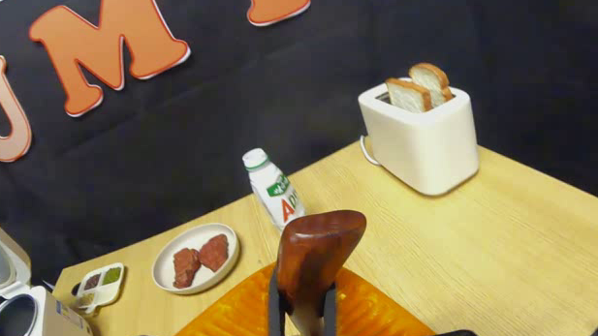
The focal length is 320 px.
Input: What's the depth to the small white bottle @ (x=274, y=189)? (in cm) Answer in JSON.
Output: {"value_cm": 48.7}
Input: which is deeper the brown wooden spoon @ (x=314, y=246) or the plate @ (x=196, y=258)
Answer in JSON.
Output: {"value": "plate"}
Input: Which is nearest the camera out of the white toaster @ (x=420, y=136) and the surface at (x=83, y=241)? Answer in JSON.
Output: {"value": "white toaster @ (x=420, y=136)"}
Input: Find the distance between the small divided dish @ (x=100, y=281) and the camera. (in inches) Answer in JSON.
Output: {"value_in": 24.1}
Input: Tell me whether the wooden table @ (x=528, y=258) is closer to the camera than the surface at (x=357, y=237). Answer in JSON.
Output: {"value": false}
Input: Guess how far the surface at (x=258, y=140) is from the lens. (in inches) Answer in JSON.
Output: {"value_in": 31.2}
